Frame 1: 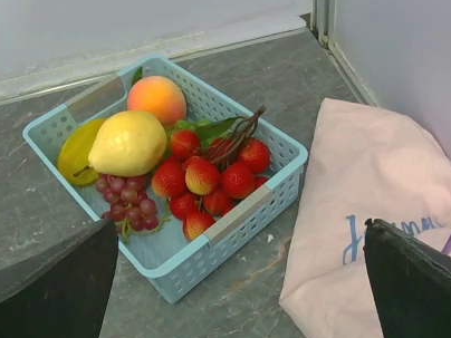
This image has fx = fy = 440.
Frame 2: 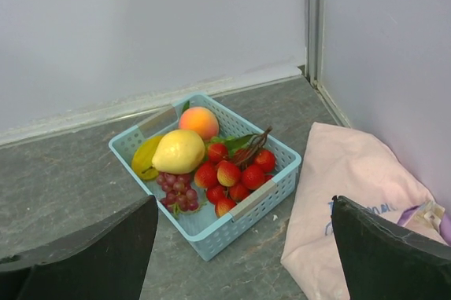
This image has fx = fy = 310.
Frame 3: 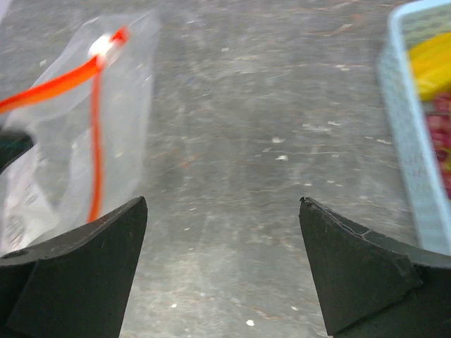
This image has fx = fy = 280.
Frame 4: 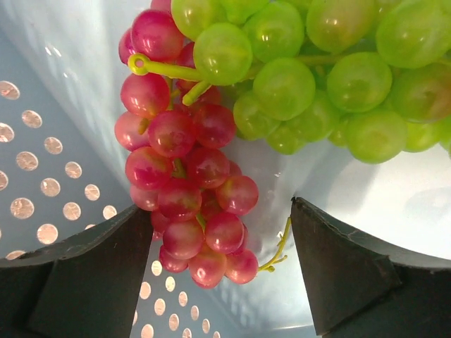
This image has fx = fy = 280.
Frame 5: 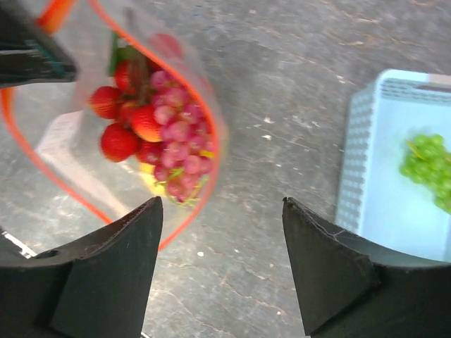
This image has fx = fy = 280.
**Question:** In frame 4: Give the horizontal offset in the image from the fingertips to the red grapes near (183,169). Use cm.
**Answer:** Left: 1.5 cm

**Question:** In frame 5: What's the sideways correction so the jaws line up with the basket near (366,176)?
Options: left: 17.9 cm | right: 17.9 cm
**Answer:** right: 17.9 cm

